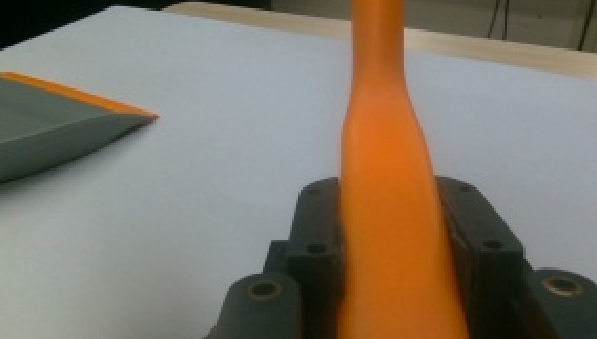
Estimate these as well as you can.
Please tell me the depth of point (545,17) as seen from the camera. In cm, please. 123.6 cm
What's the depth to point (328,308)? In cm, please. 7.7 cm
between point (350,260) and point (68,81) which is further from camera point (68,81)
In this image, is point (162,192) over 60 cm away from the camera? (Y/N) N
